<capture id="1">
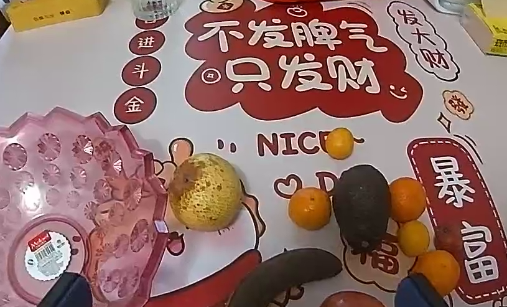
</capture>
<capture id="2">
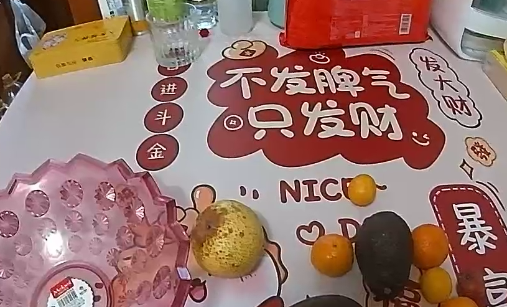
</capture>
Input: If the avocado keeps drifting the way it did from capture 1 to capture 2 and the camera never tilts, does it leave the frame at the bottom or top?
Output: Bottom.
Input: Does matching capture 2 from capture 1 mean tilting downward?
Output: No.
